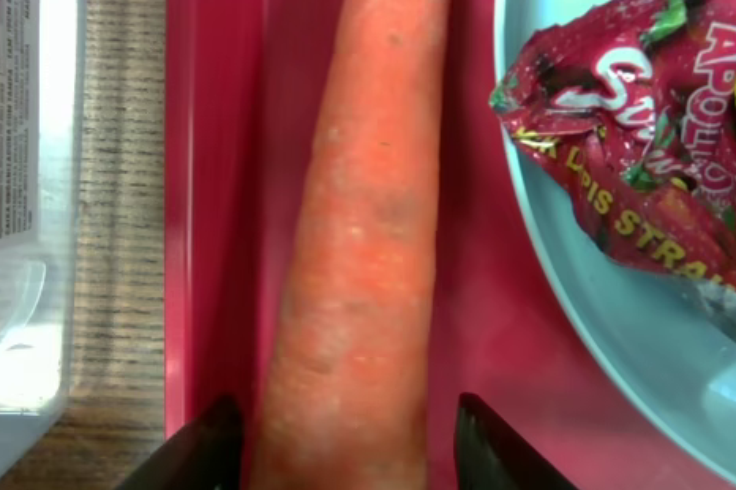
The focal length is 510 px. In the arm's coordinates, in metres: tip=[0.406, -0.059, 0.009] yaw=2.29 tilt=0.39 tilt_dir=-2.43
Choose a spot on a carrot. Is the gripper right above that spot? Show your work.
Carrot: at (340, 437)
Going straight down, the gripper lands at: (347, 420)
Offset right in the image ~ -0.001 m
Offset up in the image ~ 0.005 m (as if seen from straight overhead; perspective puts the point's pixel below the landing spot)
Image right, in the arm's axes = (cos(yaw), sin(yaw)) = (cos(2.29), sin(2.29)) = (-0.659, 0.752)
Image up, in the arm's axes = (-sin(yaw), cos(yaw)) = (-0.752, -0.659)
Move = offset right * image right + offset up * image up = -0.001 * (-0.659, 0.752) + 0.005 * (-0.752, -0.659) = (-0.003, -0.004) m
New position = tip + move = (0.406, -0.059) + (-0.003, -0.004) = (0.403, -0.063) m
Length of the move = sqrt((-0.003)**2 + (-0.004)**2) = 0.005 m
Lined up (within 0.02 m)? 0.005 < 0.02, so yes
